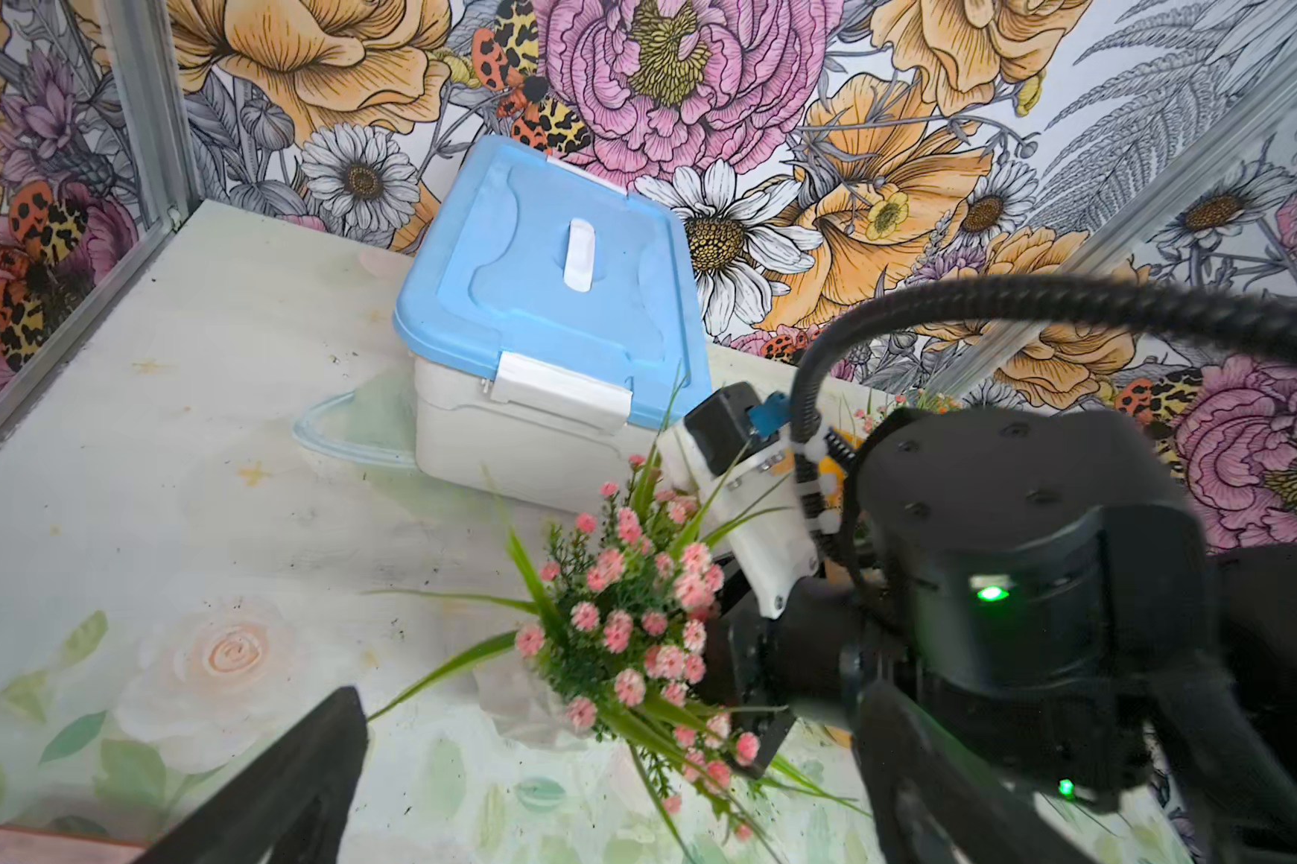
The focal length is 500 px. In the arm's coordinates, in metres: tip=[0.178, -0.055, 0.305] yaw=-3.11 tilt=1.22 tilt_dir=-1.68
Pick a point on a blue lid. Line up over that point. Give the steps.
Blue lid: at (487, 299)
Where the gripper would land: (441, 850)
Offset right in the picture ≈ -0.050 m, after correcting for the viewing angle (in raw pixels, the point is right of the landing spot)
Offset up in the picture ≈ 0.279 m
Picture right, in the arm's axes = (cos(yaw), sin(yaw)) = (cos(-3.11), sin(-3.11)) = (-1.000, -0.032)
Picture up, in the arm's axes = (-sin(yaw), cos(yaw)) = (0.032, -1.000)
Move = offset right × picture right + offset up × picture up = -0.050 × (-1.000, -0.032) + 0.279 × (0.032, -1.000) = (0.059, -0.277) m
Goal = tip + move = (0.178, -0.055) + (0.059, -0.277) = (0.237, -0.332) m
Length of the move = √(0.059² + (-0.277)²) = 0.283 m
Lined up before the move (within 0.02 m)? 0.283 ≥ 0.02, so no
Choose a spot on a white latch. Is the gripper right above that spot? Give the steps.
White latch: at (541, 386)
Where the gripper would land: (441, 850)
Offset right in the picture ≈ -0.003 m
Offset up in the picture ≈ 0.215 m
Picture right, in the arm's axes = (cos(yaw), sin(yaw)) = (cos(-3.11), sin(-3.11)) = (-1.000, -0.032)
Picture up, in the arm's axes = (-sin(yaw), cos(yaw)) = (0.032, -1.000)
Move = offset right × picture right + offset up × picture up = -0.003 × (-1.000, -0.032) + 0.215 × (0.032, -1.000) = (0.010, -0.215) m
Goal = tip + move = (0.178, -0.055) + (0.010, -0.215) = (0.188, -0.270) m
Length of the move = √(0.010² + (-0.215)²) = 0.215 m
Lined up (within 0.02 m)? 0.215 ≥ 0.02, so no
